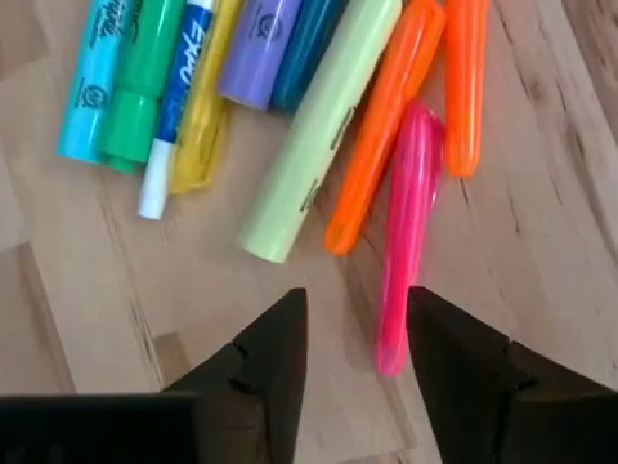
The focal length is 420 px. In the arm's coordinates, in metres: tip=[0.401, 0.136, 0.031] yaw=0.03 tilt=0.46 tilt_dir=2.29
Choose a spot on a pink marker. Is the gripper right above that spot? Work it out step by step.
Pink marker: pixel (403, 232)
Spot straight below the gripper: (384, 288)
Error right in the image ≈ 0.007 m
Error up in the image ≈ 0.019 m
Image right, in the arm's axes = (cos(yaw), sin(yaw)) = (cos(0.03), sin(0.03)) = (1.000, 0.030)
Image up, in the arm's axes = (-sin(yaw), cos(yaw)) = (-0.030, 1.000)
Move = error right * image right + error up * image up = 0.007 * (1.000, 0.030) + 0.019 * (-0.030, 1.000) = (0.006, 0.019) m
Target = tip + move = (0.401, 0.136) + (0.006, 0.019) = (0.407, 0.155) m
Distance to move = sqrt(0.006^2 + 0.019^2) = 0.01992 m
Lined up (within 0.02 m)? 0.01992 < 0.02, so yes
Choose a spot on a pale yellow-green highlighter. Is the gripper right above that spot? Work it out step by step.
Pale yellow-green highlighter: pixel (317, 129)
Spot straight below the gripper: (384, 288)
Error right in the image ≈ -0.019 m
Error up in the image ≈ 0.053 m
Image right, in the arm's axes = (cos(yaw), sin(yaw)) = (cos(0.03), sin(0.03)) = (1.000, 0.030)
Image up, in the arm's axes = (-sin(yaw), cos(yaw)) = (-0.030, 1.000)
Move = error right * image right + error up * image up = -0.019 * (1.000, 0.030) + 0.053 * (-0.030, 1.000) = (-0.021, 0.052) m
Target = tip + move = (0.401, 0.136) + (-0.021, 0.052) = (0.380, 0.188) m
Distance to move = sqrt((-0.021)^2 + 0.052^2) = 0.056 m
Lined up (within 0.02 m)? 0.056 >= 0.02, so no
